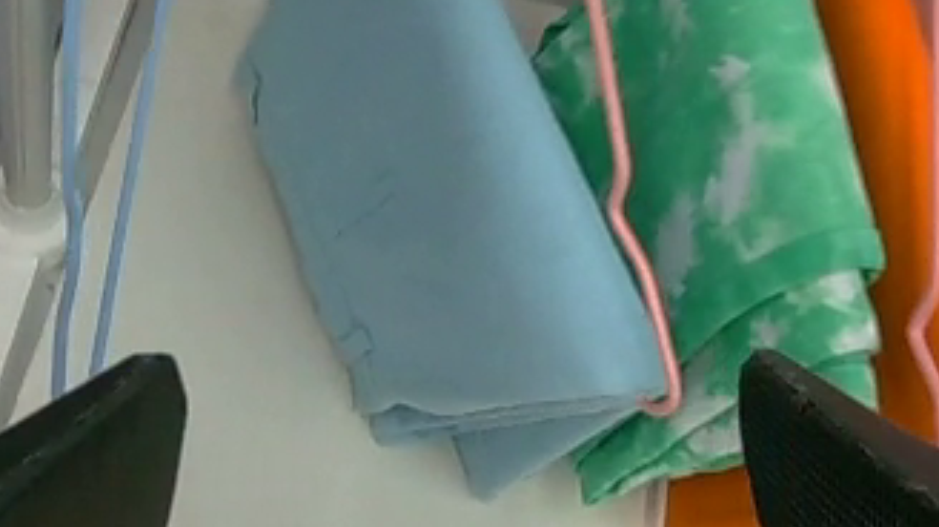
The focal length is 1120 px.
How far do I shift left or right to line up with the blue cloth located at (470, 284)? Report lengths in centimeters. Just the number. Positive means right.
=> 0.8
how far is the blue cloth in front of gripper along the direction its pointing
Report lengths in centimeters. Just the number.
=> 18.3
